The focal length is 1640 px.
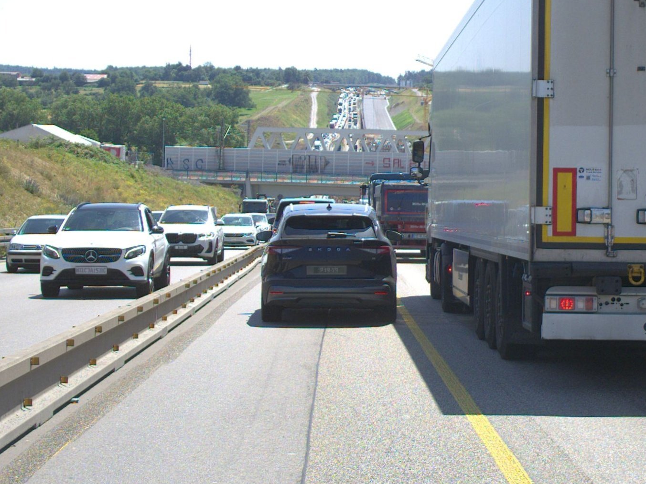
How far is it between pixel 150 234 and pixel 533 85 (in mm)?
15884

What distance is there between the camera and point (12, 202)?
77.2 meters

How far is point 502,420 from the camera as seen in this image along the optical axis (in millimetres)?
11906

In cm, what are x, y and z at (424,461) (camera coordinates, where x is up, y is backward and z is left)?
(-132, -991, -61)

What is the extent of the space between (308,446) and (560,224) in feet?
11.3

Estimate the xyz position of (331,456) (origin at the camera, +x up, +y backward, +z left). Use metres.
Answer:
(-1.31, -10.07, -0.05)

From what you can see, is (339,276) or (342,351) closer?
(342,351)

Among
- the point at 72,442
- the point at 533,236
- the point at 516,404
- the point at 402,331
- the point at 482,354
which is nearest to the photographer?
the point at 72,442

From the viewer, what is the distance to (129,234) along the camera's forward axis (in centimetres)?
2903

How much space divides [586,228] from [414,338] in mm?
6555

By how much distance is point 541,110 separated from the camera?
13.3m

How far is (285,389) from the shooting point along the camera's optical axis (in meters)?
13.9

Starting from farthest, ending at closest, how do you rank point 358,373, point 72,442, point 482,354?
point 482,354 > point 358,373 > point 72,442

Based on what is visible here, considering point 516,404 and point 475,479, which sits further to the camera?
point 516,404

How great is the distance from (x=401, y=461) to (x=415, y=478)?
2.12 feet

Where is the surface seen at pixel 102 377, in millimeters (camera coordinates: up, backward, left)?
(-1120, -13664, 1838)

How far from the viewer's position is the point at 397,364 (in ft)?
52.8

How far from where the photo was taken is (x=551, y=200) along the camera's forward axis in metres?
13.1

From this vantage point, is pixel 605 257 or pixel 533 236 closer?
pixel 605 257

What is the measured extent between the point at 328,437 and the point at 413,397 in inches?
99.9

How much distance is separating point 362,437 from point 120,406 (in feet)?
7.99

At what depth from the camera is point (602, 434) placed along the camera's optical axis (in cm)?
1121

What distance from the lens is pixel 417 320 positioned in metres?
22.6
